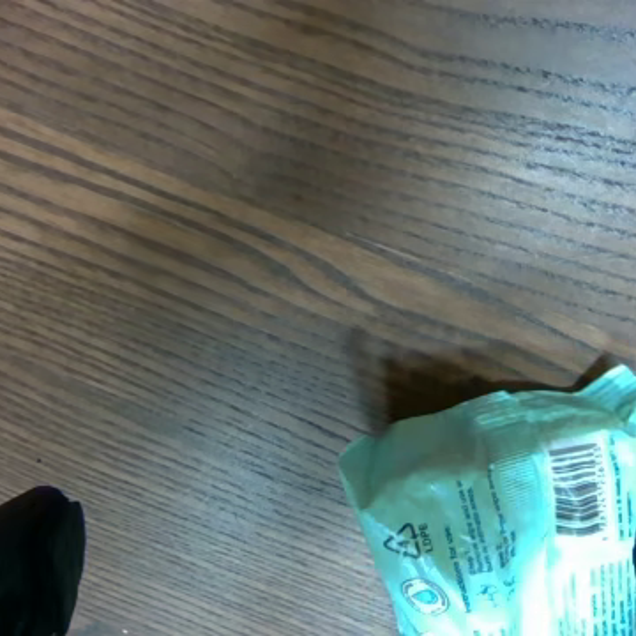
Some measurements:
Is the gripper going to be short of the packet even after moving 10 centimetres in the direction it points? Return JSON.
Answer:
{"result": false}
The packet sits on which side of the fingers, left or right? Return JSON.
Answer:
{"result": "right"}
